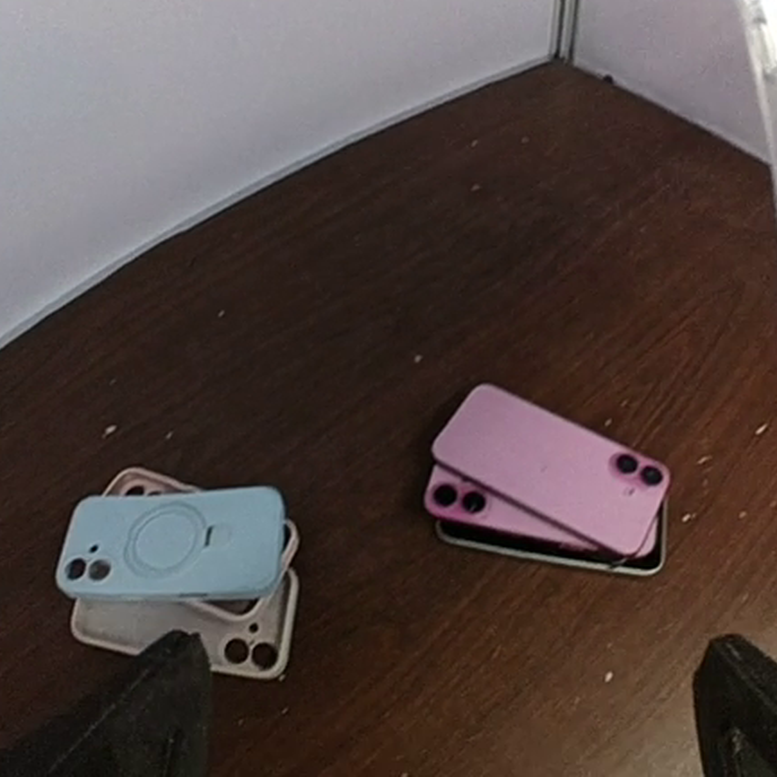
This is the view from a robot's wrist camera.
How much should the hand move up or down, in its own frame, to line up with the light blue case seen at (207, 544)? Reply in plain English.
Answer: In the end effector's frame, the vertical correction needed to align with the light blue case seen at (207, 544) is 14.8cm down.
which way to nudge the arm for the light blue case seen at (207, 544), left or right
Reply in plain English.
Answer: Relative to the end effector, the light blue case falls on the left.
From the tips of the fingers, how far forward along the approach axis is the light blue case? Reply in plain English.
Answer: Along the tool axis, the light blue case sits beyond the tool tip by 19.3cm.
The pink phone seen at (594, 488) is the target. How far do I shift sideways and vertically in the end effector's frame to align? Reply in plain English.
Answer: The in-plane displacement from the gripper axis to the pink phone seen at (594, 488) amounts to 8.7cm to the right and 13.2cm down.
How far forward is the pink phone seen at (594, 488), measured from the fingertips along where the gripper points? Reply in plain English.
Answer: Along where the gripper points, the separation between its tips and the pink phone seen at (594, 488) is 23.5cm.
